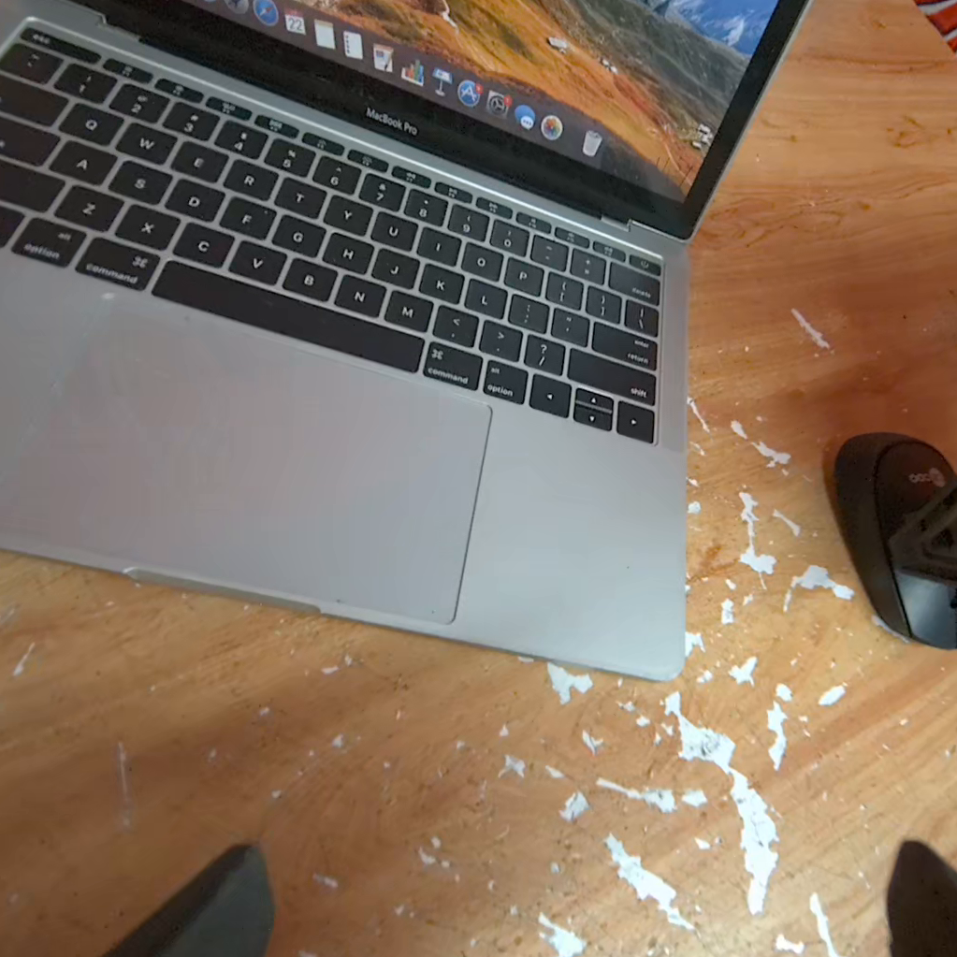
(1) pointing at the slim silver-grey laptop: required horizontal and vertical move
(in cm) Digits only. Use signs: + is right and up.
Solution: -12.5, 5.2
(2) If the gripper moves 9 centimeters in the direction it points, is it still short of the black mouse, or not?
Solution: yes
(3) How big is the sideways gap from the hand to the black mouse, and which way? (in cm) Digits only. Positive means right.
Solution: 15.1
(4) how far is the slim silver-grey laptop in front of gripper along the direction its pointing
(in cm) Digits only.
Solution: 17.6
